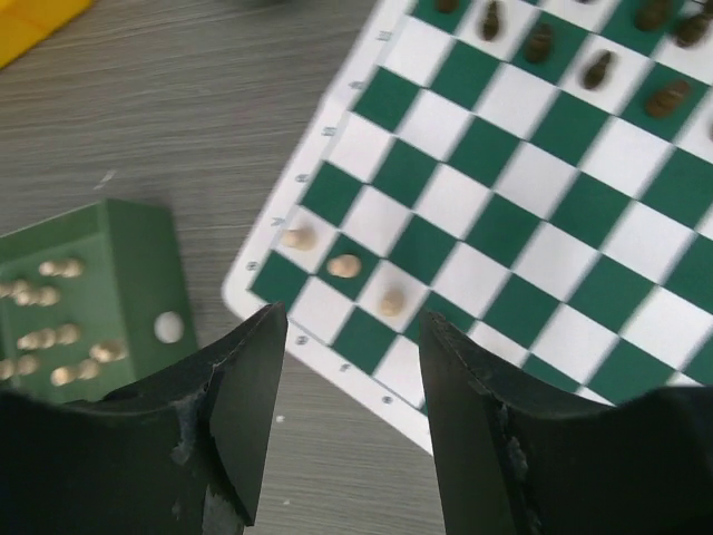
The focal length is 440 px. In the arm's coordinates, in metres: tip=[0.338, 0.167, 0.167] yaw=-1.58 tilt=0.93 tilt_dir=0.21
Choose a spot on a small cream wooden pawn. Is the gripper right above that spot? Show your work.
Small cream wooden pawn: at (345, 266)
Where the gripper would land: (417, 299)
Offset right in the image ≈ -0.043 m
Offset up in the image ≈ 0.021 m
Image right, in the arm's axes = (cos(yaw), sin(yaw)) = (cos(-1.58), sin(-1.58)) = (-0.009, -1.000)
Image up, in the arm's axes = (-sin(yaw), cos(yaw)) = (1.000, -0.009)
Move = offset right × image right + offset up × image up = -0.043 × (-0.009, -1.000) + 0.021 × (1.000, -0.009) = (0.021, 0.043) m
Target = tip + move = (0.338, 0.167) + (0.021, 0.043) = (0.359, 0.210) m
Distance to move = √(0.021² + 0.043²) = 0.048 m
Lined up (within 0.02 m)? 0.048 ≥ 0.02, so no
